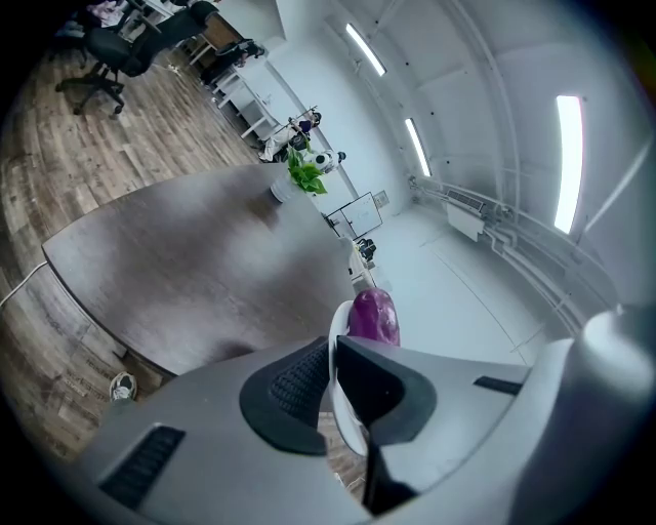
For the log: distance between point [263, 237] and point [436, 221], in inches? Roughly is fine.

173 in.

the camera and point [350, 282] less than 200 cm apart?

Yes.

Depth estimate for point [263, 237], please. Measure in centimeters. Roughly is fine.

35 cm.

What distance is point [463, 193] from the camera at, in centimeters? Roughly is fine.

226 cm.

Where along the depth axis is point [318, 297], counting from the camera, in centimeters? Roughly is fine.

45 cm.

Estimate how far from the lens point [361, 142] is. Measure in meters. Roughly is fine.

3.46 m.

